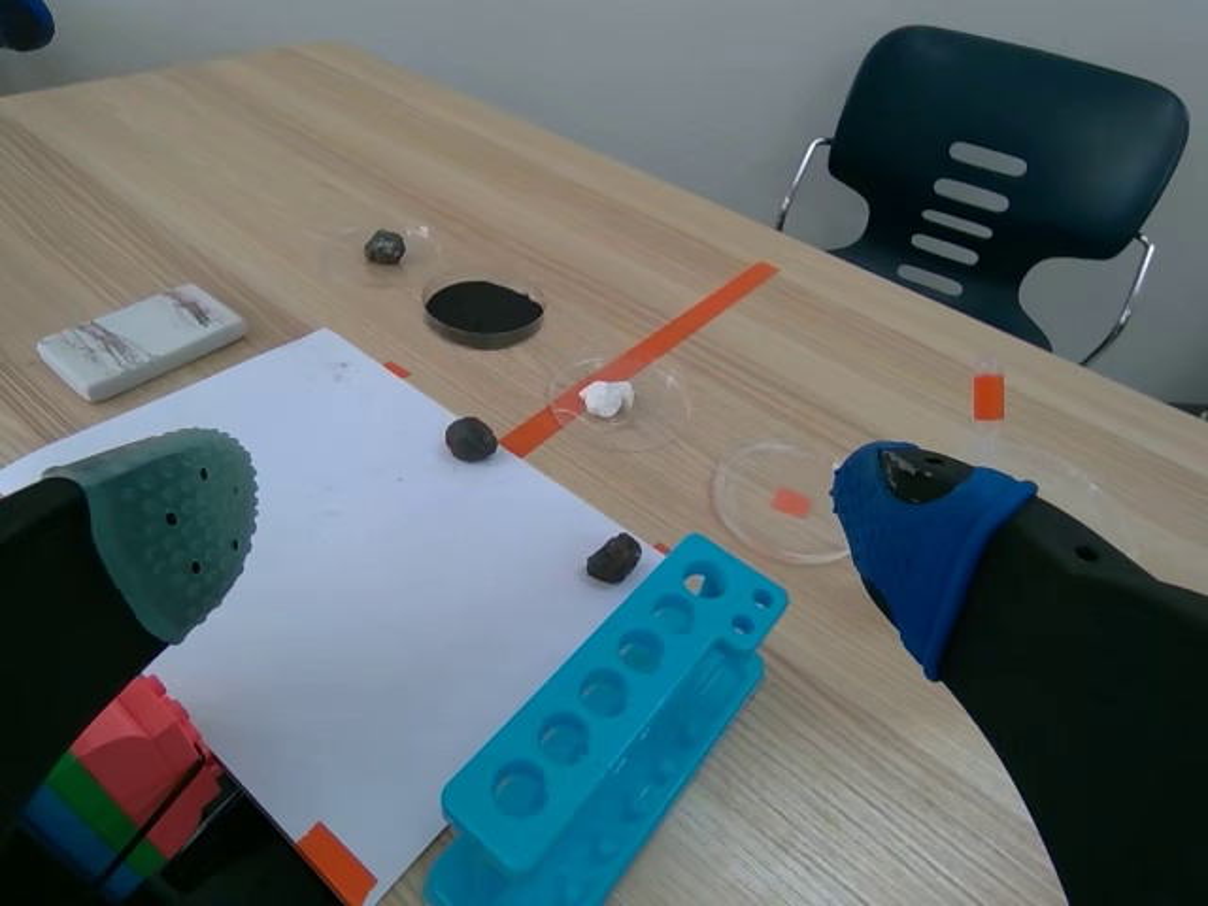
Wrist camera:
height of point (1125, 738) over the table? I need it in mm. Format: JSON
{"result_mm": 257}
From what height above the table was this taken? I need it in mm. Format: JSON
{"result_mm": 318}
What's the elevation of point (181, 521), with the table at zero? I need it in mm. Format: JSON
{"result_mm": 238}
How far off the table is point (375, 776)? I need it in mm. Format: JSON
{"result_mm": 0}
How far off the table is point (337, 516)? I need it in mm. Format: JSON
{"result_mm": 0}
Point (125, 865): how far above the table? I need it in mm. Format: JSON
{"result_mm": 16}
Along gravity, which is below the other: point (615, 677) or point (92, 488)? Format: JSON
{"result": "point (615, 677)"}
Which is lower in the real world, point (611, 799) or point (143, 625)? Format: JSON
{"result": "point (611, 799)"}
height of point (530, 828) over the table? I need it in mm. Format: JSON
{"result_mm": 74}
